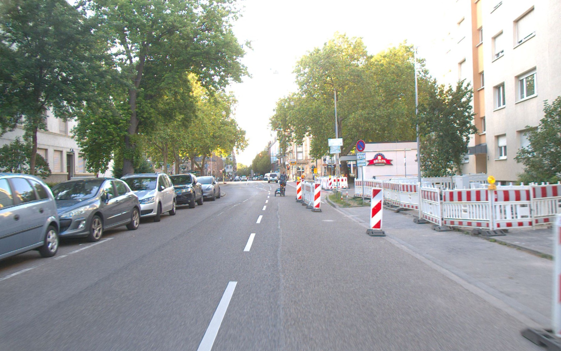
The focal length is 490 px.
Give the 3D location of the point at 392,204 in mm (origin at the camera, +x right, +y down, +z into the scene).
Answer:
(4961, 1229, 21457)

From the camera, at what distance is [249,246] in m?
10.3

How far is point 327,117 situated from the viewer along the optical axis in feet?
188

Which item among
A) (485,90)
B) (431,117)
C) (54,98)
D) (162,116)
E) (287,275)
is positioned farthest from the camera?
(162,116)

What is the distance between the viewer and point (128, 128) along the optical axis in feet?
99.4

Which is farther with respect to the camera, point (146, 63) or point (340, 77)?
point (340, 77)

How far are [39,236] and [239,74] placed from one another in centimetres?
2046

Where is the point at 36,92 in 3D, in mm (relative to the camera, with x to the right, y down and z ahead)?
(-9122, -2966, 18372)

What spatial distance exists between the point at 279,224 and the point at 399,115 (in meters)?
45.7

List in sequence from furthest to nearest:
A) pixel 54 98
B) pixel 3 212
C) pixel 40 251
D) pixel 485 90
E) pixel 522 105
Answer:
1. pixel 485 90
2. pixel 522 105
3. pixel 54 98
4. pixel 40 251
5. pixel 3 212

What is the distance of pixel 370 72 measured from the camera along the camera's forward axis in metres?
63.7

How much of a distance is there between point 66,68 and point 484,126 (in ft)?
83.7

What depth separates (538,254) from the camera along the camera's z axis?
28.9 feet

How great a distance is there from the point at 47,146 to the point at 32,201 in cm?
3174

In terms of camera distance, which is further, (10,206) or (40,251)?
(40,251)

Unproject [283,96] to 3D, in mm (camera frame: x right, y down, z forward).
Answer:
(512, -10973, 70846)

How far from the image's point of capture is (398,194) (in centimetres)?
2031

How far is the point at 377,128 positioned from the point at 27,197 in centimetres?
5061

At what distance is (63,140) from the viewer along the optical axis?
133 feet

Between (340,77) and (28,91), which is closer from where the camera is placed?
(28,91)

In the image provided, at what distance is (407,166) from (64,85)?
1553 inches

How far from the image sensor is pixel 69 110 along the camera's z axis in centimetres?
1773

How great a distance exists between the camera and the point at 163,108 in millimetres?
33786
